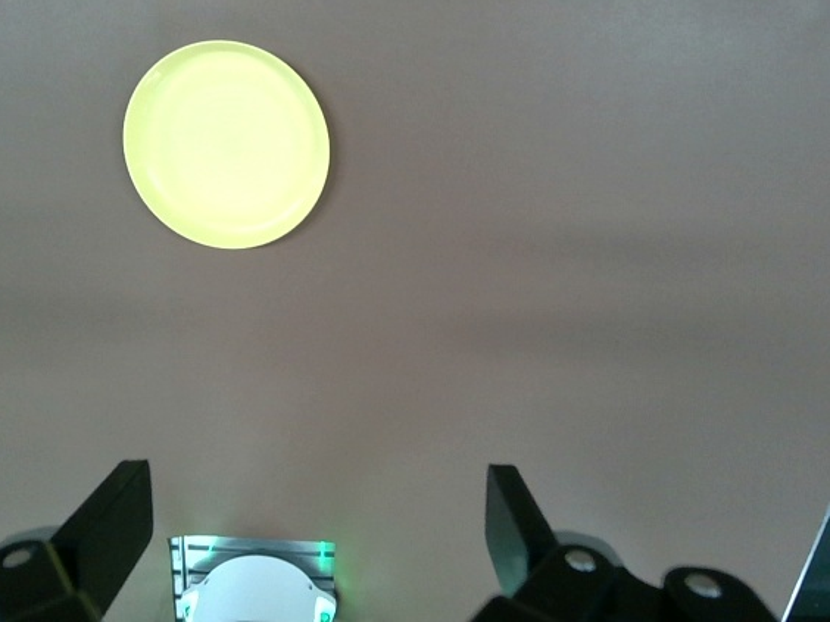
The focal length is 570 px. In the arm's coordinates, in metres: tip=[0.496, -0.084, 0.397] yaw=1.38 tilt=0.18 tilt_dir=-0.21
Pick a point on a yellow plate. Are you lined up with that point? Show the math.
Yellow plate: pixel (227, 137)
Going straight down, the gripper lands at: (349, 211)
Gap right in the image: about -0.112 m
Gap up in the image: about 0.071 m
Image right, in the arm's axes = (cos(yaw), sin(yaw)) = (cos(1.38), sin(1.38)) = (0.190, 0.982)
Image up, in the arm's axes = (-sin(yaw), cos(yaw)) = (-0.982, 0.190)
Move = gap right * image right + gap up * image up = -0.112 * (0.190, 0.982) + 0.071 * (-0.982, 0.190) = (-0.091, -0.096) m
Goal = tip + move = (0.496, -0.084) + (-0.091, -0.096) = (0.405, -0.180) m
Length of the move = sqrt((-0.091)^2 + (-0.096)^2) = 0.132 m
Lined up (within 0.02 m)? 0.132 >= 0.02, so no
